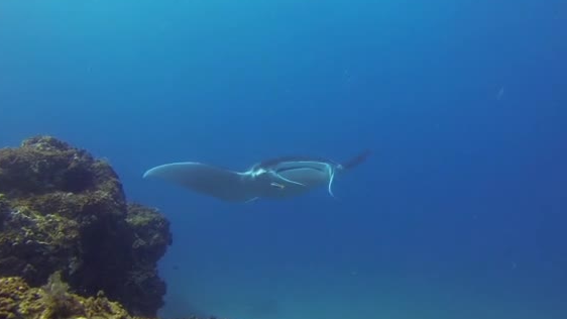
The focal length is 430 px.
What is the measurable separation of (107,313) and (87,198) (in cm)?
362

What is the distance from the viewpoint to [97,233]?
254 inches

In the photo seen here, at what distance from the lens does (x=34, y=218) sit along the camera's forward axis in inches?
221

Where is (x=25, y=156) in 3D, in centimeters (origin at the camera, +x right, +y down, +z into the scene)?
(-408, -4, 680)

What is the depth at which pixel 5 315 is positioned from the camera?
2.80m

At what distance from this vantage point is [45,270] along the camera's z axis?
17.1 feet

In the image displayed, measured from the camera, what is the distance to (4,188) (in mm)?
6499

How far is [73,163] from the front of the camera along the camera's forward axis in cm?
731

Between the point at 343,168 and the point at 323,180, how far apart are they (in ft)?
2.57

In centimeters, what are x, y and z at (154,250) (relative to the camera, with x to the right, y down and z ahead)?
(-256, 182, 858)

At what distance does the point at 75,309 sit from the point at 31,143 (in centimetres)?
588

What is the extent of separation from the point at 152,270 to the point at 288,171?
4.38 m

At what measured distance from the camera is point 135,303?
716cm

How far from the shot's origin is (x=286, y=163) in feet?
35.5

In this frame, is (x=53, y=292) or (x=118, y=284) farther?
(x=118, y=284)

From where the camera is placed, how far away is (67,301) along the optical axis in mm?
2934

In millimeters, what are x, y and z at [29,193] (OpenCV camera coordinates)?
(-3823, 510, 6474)

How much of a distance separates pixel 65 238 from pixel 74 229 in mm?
244

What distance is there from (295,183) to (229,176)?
1722 mm

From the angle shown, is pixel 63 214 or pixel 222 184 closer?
pixel 63 214

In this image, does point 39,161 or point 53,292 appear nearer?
point 53,292

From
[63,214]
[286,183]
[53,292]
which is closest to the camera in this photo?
[53,292]

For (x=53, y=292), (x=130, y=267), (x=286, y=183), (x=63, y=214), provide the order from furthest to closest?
(x=286, y=183)
(x=130, y=267)
(x=63, y=214)
(x=53, y=292)
